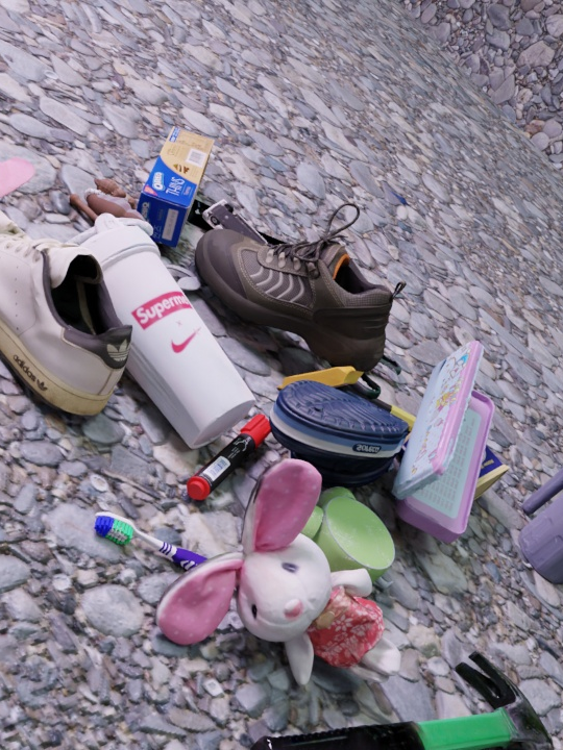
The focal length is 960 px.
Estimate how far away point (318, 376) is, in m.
0.976
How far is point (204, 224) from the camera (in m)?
1.175
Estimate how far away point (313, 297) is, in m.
0.957
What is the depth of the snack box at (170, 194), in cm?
110.5
